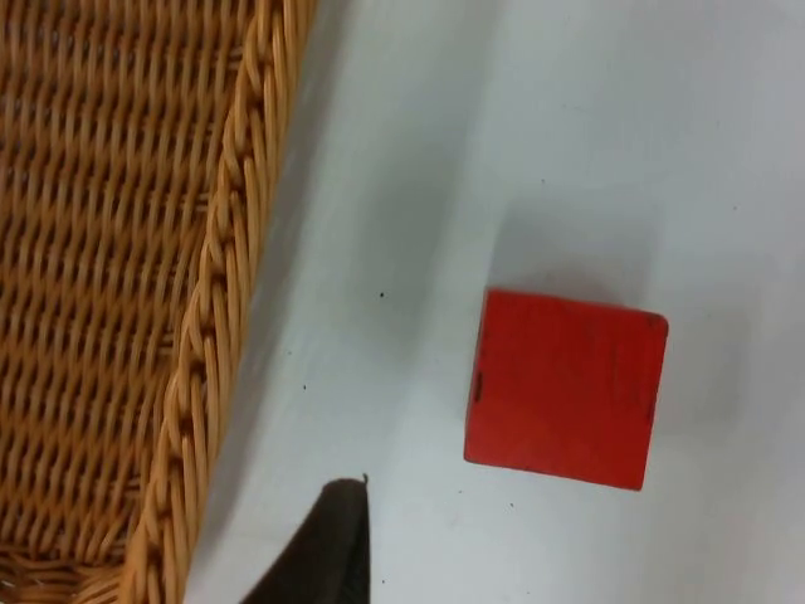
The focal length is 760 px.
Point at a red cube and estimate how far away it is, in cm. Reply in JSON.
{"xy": [565, 386], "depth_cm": 20.9}
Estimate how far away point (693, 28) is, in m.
0.249
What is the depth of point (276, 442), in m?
0.270
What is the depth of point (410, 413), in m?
0.264
